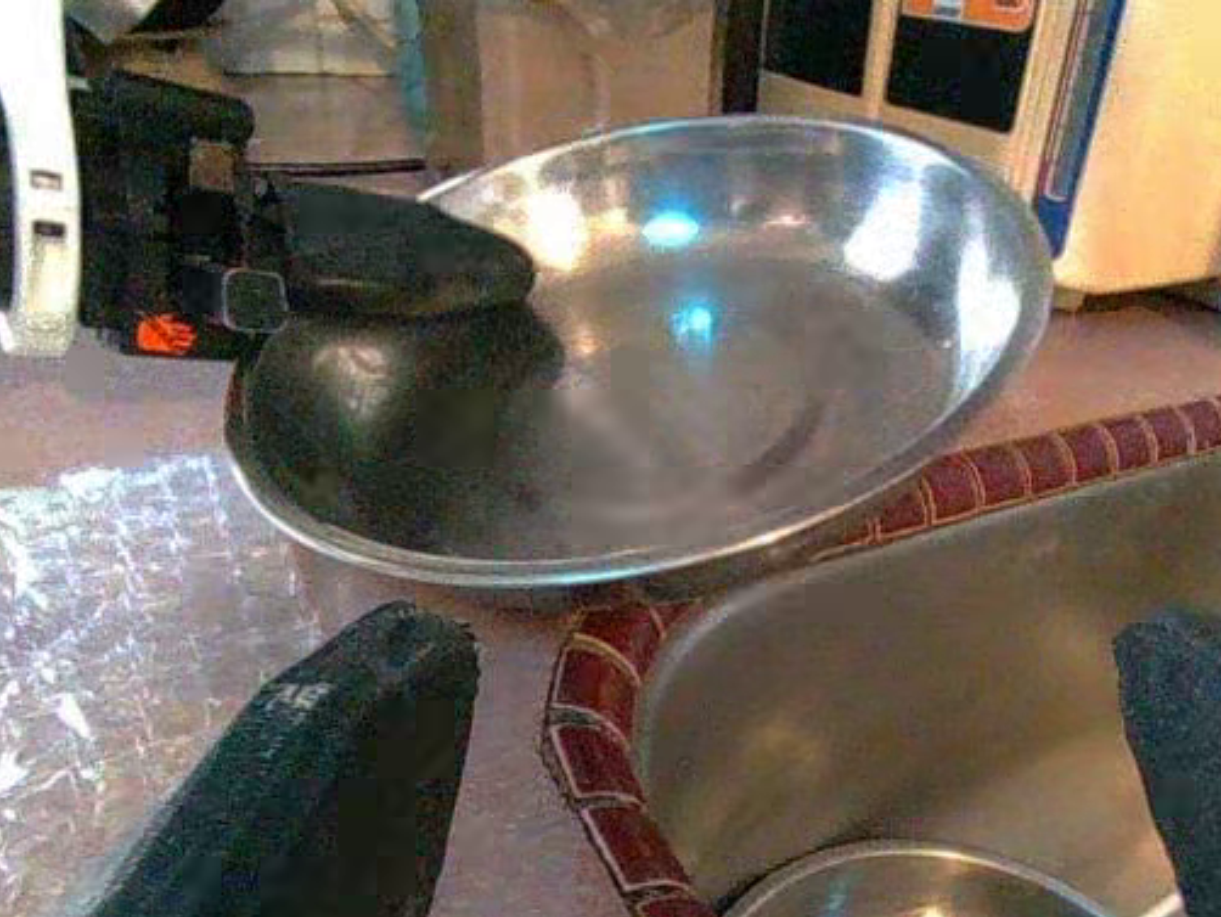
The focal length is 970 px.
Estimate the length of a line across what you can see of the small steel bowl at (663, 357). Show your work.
True size ≈ 17.1 cm
Endpoints: (250, 492), (1039, 236)
Apparent size = √((1039 - 250)² + (492 - 236)²) = 829 px
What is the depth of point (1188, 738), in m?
0.09
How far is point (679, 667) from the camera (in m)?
0.21
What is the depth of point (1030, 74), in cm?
33.7
